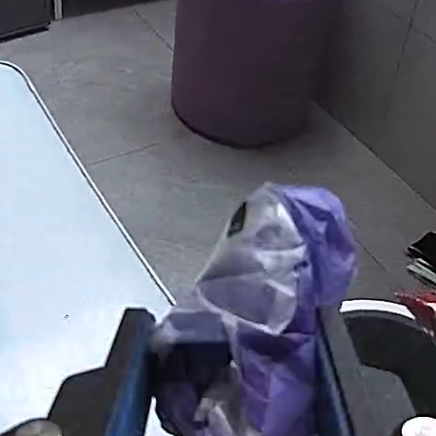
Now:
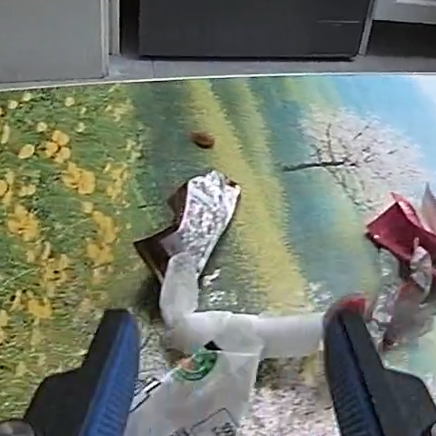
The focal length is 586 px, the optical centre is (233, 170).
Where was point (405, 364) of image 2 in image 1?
out of view
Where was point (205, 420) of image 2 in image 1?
out of view
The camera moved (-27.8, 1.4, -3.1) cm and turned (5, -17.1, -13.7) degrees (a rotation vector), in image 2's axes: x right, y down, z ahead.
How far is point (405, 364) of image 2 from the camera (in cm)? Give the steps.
Match in image 1: out of view, so can't triangulate
Depth by eye ≈ 30.3 cm
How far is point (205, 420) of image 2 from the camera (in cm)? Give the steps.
Match in image 1: out of view, so can't triangulate
Depth by eye ≈ 23.9 cm
